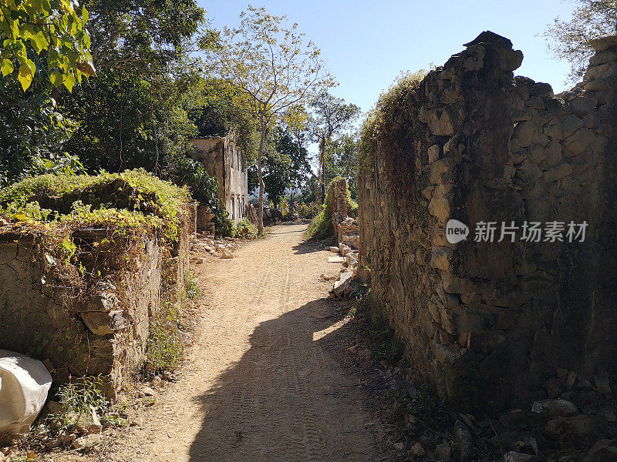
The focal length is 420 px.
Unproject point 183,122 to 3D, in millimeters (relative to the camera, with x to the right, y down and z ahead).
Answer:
(-4963, -4291, 16781)

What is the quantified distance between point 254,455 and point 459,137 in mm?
3535

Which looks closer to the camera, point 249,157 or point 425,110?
point 425,110

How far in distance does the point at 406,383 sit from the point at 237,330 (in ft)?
11.4

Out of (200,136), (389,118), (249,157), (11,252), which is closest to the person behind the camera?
(11,252)

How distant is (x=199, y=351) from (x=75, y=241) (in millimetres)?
2643

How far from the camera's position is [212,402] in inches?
193

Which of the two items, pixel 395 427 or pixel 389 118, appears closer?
pixel 395 427

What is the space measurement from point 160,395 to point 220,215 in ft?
45.0

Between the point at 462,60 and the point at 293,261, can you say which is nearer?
the point at 462,60

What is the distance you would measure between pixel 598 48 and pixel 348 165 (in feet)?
109

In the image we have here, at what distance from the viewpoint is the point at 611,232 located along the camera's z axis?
4133mm

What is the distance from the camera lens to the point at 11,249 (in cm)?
417

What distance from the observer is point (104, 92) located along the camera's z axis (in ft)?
43.4

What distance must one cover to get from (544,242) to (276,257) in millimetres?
10744

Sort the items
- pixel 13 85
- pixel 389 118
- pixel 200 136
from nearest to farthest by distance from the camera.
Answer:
1. pixel 389 118
2. pixel 13 85
3. pixel 200 136

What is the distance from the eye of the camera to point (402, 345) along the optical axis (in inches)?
214

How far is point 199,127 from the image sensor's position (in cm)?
2405

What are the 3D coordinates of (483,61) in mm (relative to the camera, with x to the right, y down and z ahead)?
(1638, -1580, 3955)

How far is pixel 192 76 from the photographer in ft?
45.1

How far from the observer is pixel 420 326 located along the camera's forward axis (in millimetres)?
4773

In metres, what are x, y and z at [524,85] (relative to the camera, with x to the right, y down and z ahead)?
(2.06, -1.39, 4.04)

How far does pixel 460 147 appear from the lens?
400 centimetres
